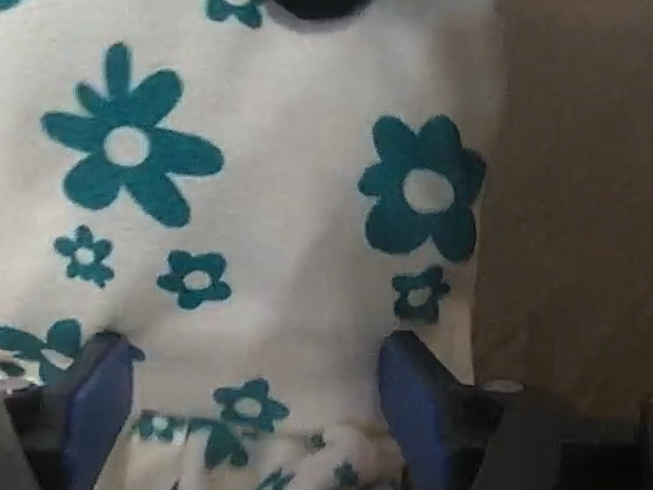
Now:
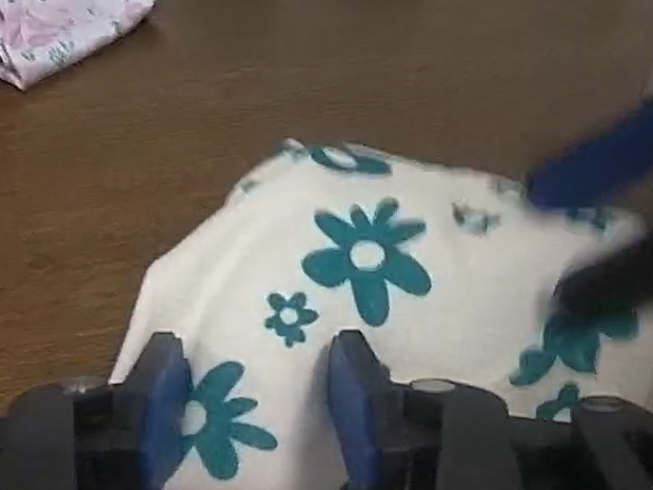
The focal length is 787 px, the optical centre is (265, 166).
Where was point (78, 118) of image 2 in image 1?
out of view
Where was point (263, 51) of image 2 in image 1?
out of view
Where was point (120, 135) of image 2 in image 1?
out of view
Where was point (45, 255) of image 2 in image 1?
out of view
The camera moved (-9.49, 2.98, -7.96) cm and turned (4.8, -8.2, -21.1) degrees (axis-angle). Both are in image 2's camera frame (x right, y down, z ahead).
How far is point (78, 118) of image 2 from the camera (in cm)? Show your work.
In image 1: out of view, so can't triangulate
Depth: about 36.6 cm
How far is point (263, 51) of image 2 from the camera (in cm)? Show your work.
In image 1: out of view, so can't triangulate
Depth: about 44.2 cm
